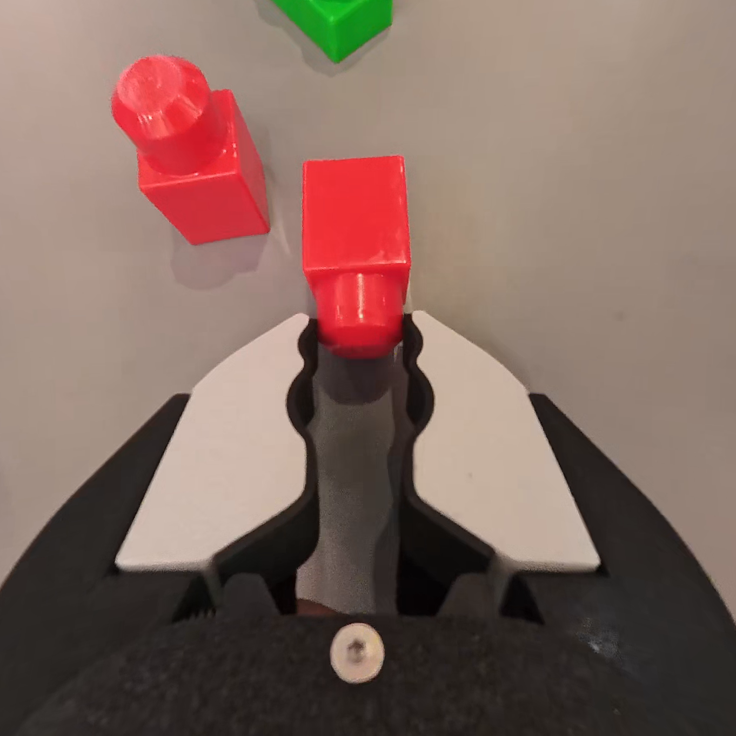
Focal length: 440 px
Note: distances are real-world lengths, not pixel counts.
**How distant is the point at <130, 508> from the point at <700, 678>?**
3 inches

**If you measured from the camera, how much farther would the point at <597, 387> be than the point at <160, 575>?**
4 inches

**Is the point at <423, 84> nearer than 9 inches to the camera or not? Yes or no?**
Yes

